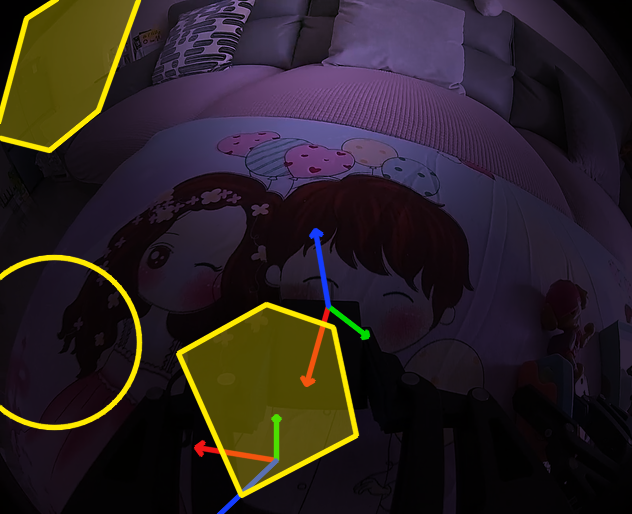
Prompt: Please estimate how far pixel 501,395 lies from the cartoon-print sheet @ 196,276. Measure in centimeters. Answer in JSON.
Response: {"estimate_cm": 21}

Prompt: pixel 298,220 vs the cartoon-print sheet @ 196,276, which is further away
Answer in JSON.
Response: {"estimate": "pixel 298,220"}

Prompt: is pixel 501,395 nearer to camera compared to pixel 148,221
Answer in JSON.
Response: {"estimate": true}

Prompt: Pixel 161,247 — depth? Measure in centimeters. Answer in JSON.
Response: {"estimate_cm": 15}

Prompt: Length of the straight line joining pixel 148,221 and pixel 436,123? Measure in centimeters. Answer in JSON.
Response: {"estimate_cm": 41}

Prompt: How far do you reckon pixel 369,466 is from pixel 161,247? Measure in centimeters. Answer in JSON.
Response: {"estimate_cm": 19}

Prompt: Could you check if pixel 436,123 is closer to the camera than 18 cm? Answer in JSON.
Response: {"estimate": false}

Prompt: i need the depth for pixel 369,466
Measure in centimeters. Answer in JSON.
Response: {"estimate_cm": 9}

